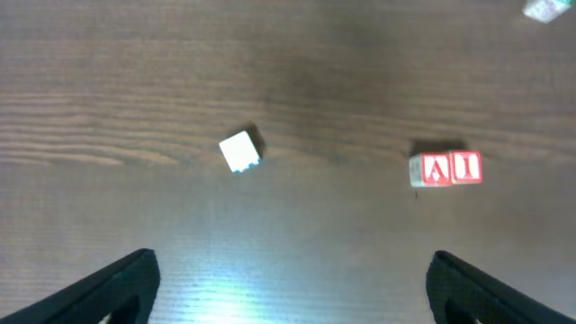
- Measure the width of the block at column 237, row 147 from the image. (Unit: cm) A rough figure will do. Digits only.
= 3
